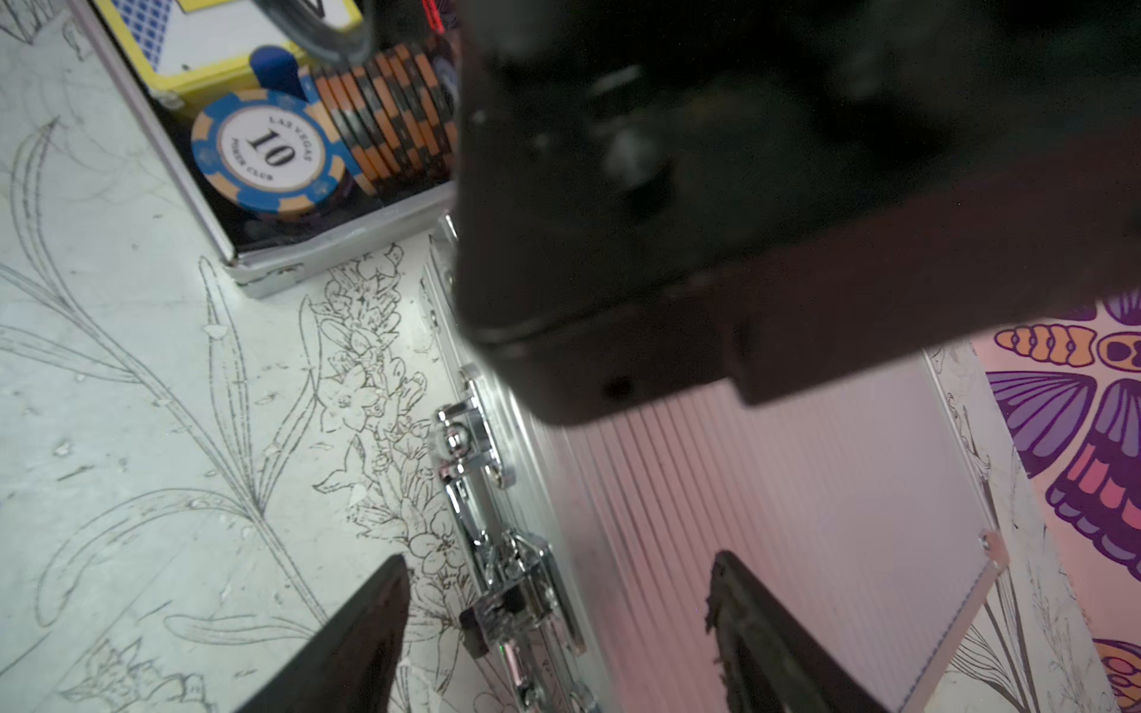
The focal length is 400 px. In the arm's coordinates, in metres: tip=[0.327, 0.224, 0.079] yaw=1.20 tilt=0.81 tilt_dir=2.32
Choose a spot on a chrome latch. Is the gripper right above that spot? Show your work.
Chrome latch: at (513, 586)
Going straight down, the gripper lands at: (541, 565)
Error right in the picture ≈ -0.005 m
Error up in the picture ≈ -0.006 m
Picture right, in the arm's axes = (cos(yaw), sin(yaw)) = (cos(1.20), sin(1.20)) = (0.362, 0.932)
Picture up, in the arm's axes = (-sin(yaw), cos(yaw)) = (-0.932, 0.362)
Move = error right · picture right + error up · picture up = -0.005 · (0.362, 0.932) + (-0.006) · (-0.932, 0.362) = (0.004, -0.007) m
New position = tip + move = (0.327, 0.224) + (0.004, -0.007) = (0.331, 0.217) m
Distance to move = √(0.004² + (-0.007)²) = 0.008 m
Lined up (within 0.02 m)? 0.008 < 0.02, so yes
